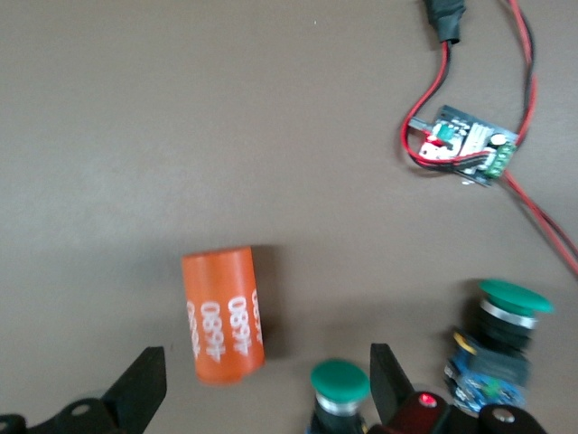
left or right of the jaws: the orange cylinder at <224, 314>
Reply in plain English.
The lateral correction needed for the orange cylinder at <224, 314> is to the left.

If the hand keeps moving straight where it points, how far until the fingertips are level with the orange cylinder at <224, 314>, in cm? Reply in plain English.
The gripper's remaining advance to be level with the orange cylinder at <224, 314> is 4.8 cm.

